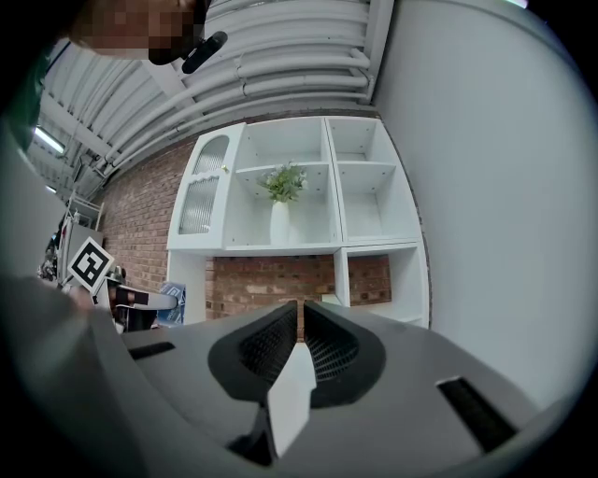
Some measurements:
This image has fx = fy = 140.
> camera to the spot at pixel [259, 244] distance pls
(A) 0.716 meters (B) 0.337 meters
(A) 0.716 meters
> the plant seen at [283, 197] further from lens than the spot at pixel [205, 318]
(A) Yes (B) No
(B) No
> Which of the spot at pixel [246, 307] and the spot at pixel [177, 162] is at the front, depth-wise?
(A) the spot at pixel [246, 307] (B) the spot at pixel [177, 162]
(A) the spot at pixel [246, 307]
